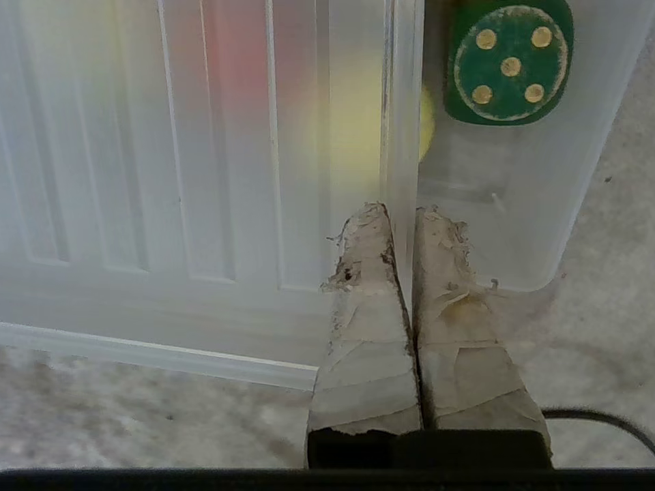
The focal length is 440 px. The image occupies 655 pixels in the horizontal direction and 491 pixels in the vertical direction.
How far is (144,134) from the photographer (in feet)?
0.739

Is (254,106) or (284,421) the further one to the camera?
(284,421)

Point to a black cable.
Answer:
[613,422]

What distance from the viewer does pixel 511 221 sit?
0.265 metres

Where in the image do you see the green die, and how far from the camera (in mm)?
(510, 64), 186 mm

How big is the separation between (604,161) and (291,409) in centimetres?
30.2

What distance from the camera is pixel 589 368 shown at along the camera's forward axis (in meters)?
0.307

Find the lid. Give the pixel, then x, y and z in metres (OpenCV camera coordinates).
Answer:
(128,136), at (-0.099, -0.054, 0.227)

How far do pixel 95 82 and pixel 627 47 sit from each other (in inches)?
10.29

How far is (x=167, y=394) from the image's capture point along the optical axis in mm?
384

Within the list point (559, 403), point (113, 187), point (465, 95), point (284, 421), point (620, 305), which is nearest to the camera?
point (465, 95)

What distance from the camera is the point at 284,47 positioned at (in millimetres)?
193

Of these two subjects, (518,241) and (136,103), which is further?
(518,241)

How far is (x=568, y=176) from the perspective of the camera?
0.245m

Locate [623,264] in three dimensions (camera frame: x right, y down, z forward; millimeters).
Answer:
(189, 12, 264)

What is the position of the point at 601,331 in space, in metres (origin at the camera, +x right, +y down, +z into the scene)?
(0.191, 0.060, 0.290)

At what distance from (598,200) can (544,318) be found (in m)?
0.090

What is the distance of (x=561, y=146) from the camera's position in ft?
0.781

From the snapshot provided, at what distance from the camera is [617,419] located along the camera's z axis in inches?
12.78

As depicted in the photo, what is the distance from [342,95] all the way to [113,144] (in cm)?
12.1
